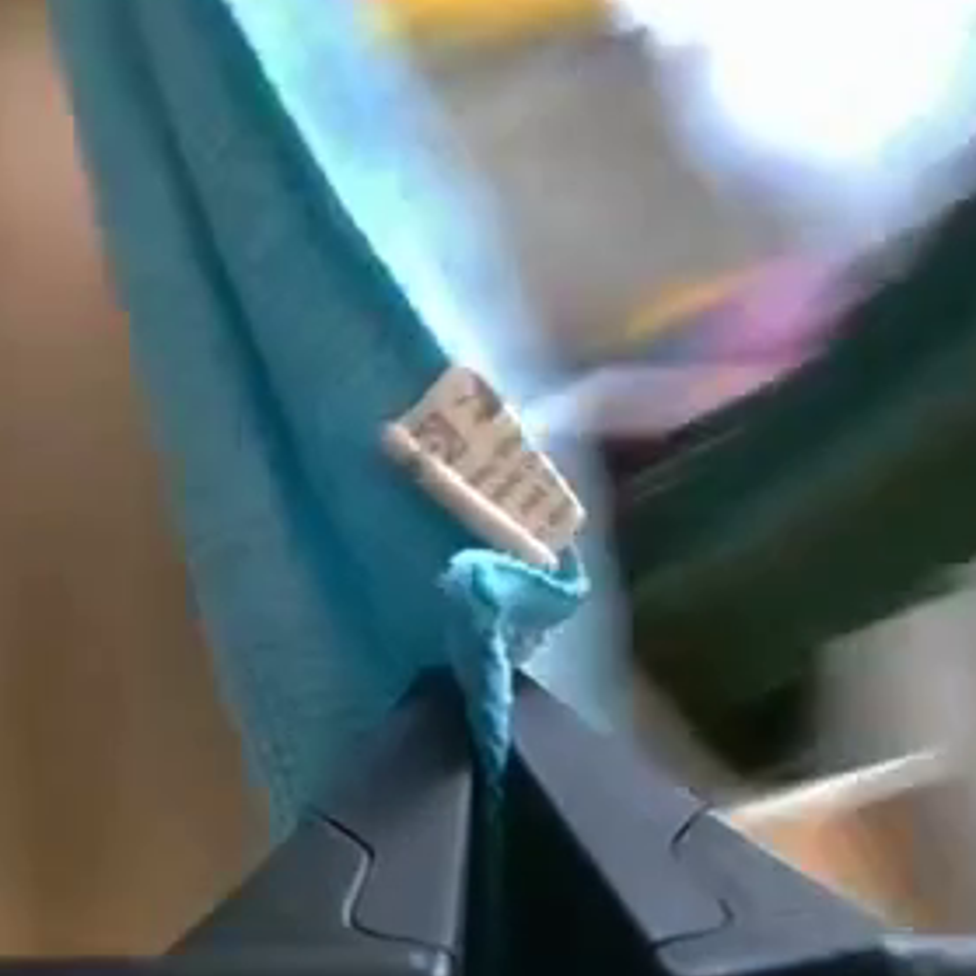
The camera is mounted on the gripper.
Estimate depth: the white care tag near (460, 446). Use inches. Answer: Roughly 4.4 inches
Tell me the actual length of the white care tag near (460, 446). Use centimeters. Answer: Roughly 2.0 centimeters
